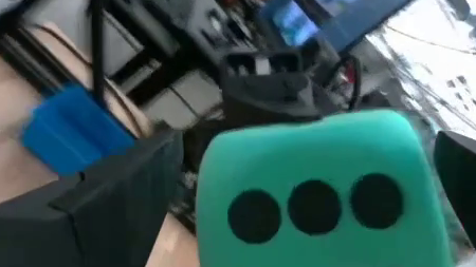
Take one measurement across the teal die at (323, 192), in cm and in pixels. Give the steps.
Actual size ~ 6.6 cm
Edges: (198, 192), (436, 192)
Size in the image = 436 - 198 = 238 px
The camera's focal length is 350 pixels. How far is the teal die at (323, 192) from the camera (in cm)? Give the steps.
Distance = focal length * actual size / size in the image = 350 * 6.6 / 238 = 9.7 cm
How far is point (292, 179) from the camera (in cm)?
9.4
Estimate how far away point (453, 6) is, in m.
3.909
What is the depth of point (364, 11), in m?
0.892
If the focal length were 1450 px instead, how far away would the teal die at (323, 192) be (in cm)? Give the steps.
Distance = focal length * actual size / size in the image = 1450 * 6.6 / 238 = 40.2 cm
